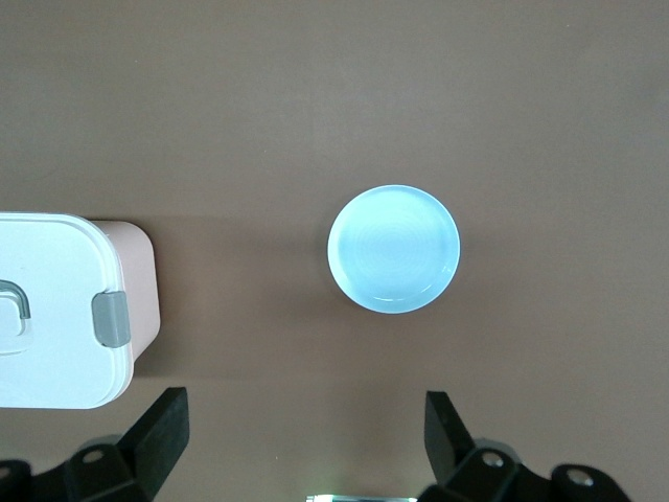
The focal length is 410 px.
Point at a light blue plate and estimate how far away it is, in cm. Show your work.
Position in the image: (393, 250)
Opposite edges: (327, 249), (460, 249)
Apparent size = 460 - 327 = 133 px
Physical size ≈ 18.5 cm
Distance from the camera = focal length × physical size / apparent size = 410 × 18.5 / 133 = 57.0 cm
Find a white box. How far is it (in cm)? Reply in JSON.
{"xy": [52, 314], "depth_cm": 46.2}
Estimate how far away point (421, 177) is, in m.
0.56
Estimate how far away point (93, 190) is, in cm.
59.1
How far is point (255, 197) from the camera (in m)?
0.58
